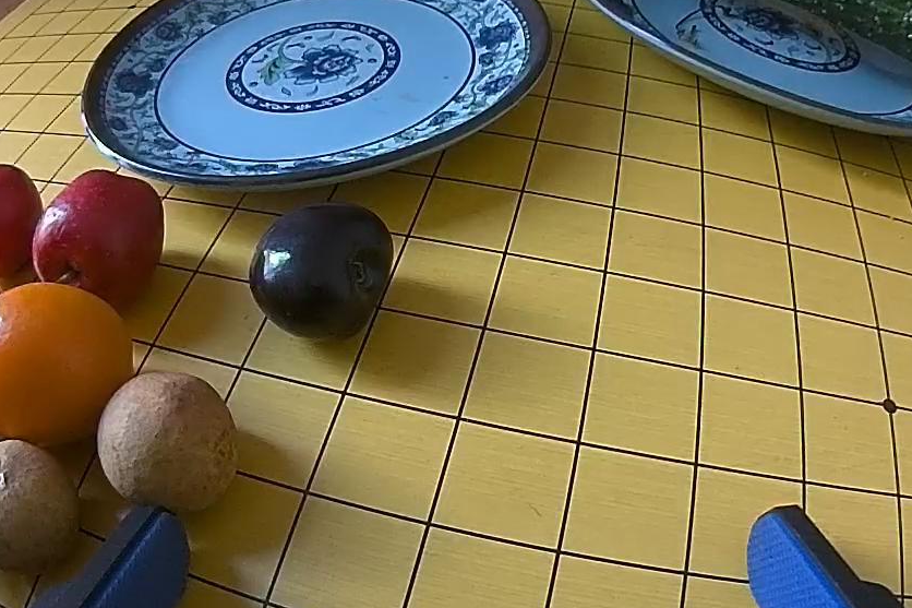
What's the actual width across the dark plum at column 319, row 269 (m)?
0.028
If I'm looking through this camera, how far away is the plate at column 307, row 67 (m)?
0.199
